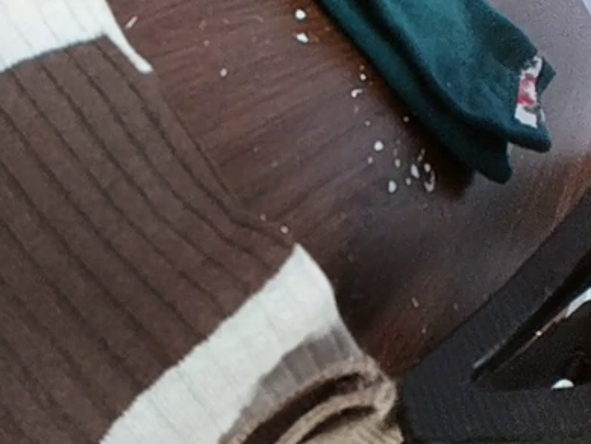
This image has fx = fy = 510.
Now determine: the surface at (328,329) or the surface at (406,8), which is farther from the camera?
the surface at (406,8)
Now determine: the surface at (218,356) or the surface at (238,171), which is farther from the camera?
the surface at (238,171)
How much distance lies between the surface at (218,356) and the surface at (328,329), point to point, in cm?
2.8 centimetres
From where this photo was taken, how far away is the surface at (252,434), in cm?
9.1 centimetres
